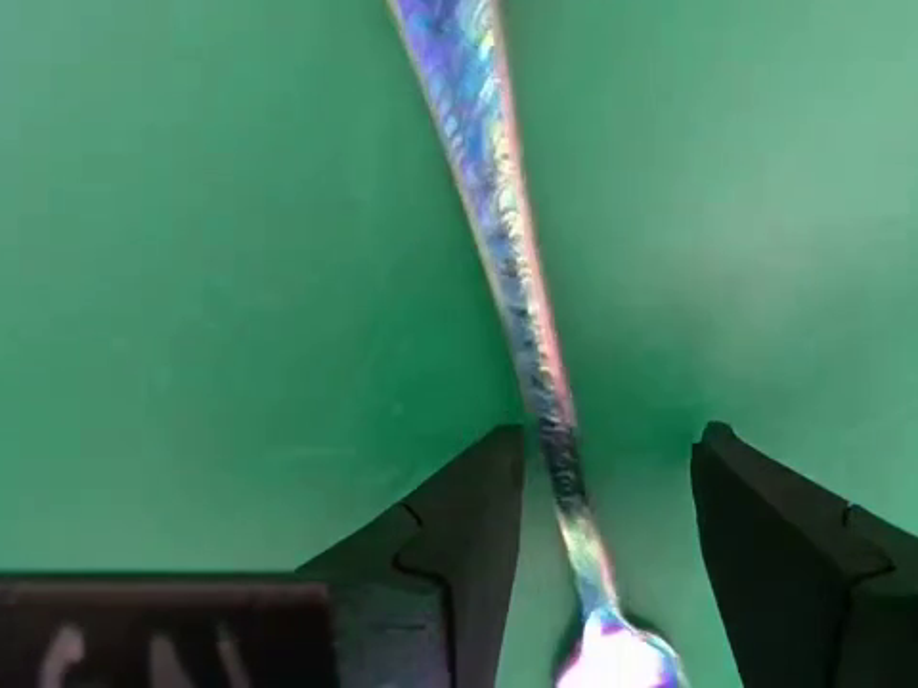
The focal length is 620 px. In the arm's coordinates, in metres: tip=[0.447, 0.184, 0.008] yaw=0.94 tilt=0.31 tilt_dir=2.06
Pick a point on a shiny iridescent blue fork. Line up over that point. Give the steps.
Shiny iridescent blue fork: pixel (503, 287)
Where the gripper would land: (605, 449)
Gap right in the picture: about -0.018 m
Gap up in the picture: about 0.029 m
Picture right, in the arm's axes = (cos(yaw), sin(yaw)) = (cos(0.94), sin(0.94)) = (0.590, 0.808)
Picture up, in the arm's axes = (-sin(yaw), cos(yaw)) = (-0.808, 0.590)
Move = gap right * picture right + gap up * picture up = -0.018 * (0.590, 0.808) + 0.029 * (-0.808, 0.590) = (-0.034, 0.003) m
New position = tip + move = (0.447, 0.184) + (-0.034, 0.003) = (0.413, 0.187) m
Distance to move = sqrt((-0.034)^2 + 0.003^2) = 0.034 m
Lined up before the move (within 0.02 m)? 0.034 >= 0.02, so no
